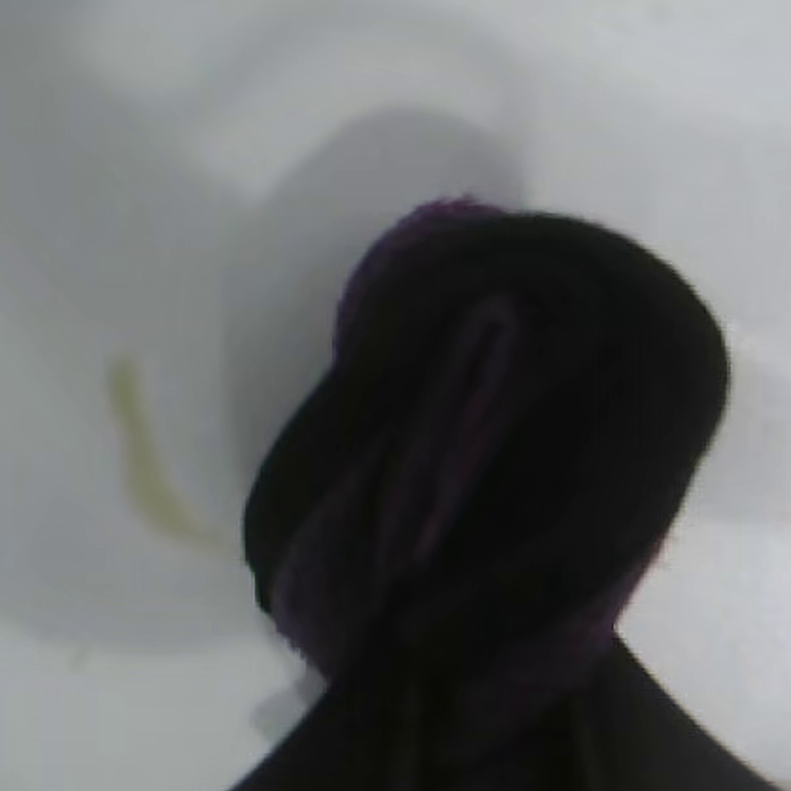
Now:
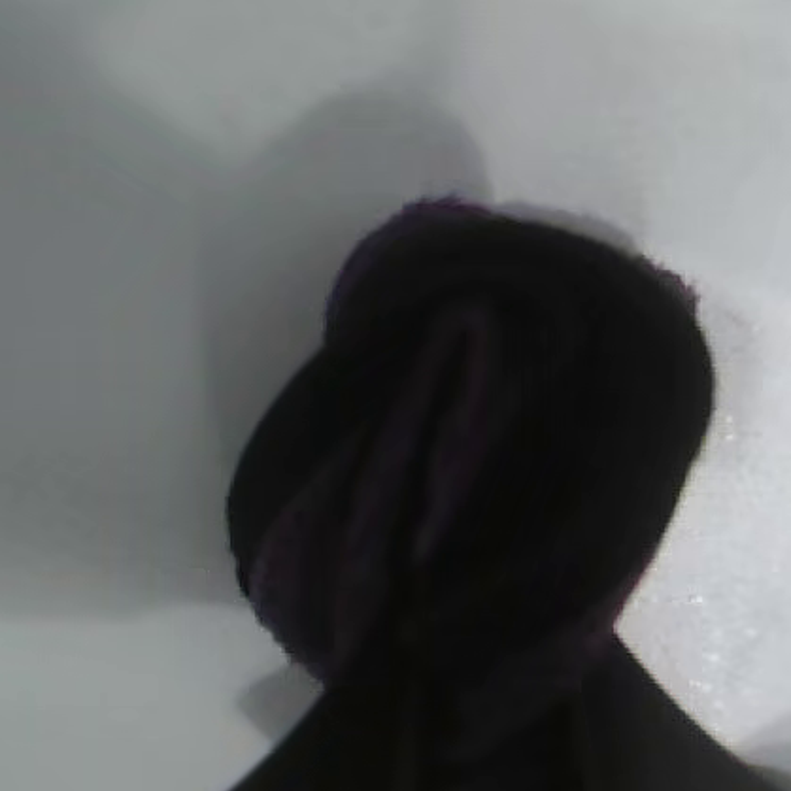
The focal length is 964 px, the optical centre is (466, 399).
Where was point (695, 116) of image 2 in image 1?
out of view
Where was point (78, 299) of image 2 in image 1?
[416, 176]
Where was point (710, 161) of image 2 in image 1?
out of view
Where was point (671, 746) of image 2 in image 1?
on the gripper
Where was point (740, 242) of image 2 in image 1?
out of view
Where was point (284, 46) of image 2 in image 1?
out of view
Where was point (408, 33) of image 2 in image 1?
out of view
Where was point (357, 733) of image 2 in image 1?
on the gripper
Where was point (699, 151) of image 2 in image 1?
out of view
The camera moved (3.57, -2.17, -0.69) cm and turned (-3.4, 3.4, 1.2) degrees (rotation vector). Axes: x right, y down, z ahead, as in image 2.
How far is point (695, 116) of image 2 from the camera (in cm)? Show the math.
Same point in image 1: out of view, so can't triangulate
Depth by eye: about 11.7 cm
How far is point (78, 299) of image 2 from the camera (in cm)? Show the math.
Same point in image 1: (416, 176)
Lens distortion: small
Corrected for the turn = (416, 176) rotated by (3.4, -3.4, -1.2) degrees = (352, 115)
Parallax in x = 352 - 78 = 274 px
Pixels from centre = 352 - 466 = -114 px
Depth = (focal length * move right - pixels from centre * move ahead) / parallax = (964 * 3.57 - (-114) * (-0.69)) / 274 = (3441.48 - 78.66) / 274 = 3362.82 / 274 = 12.3 cm
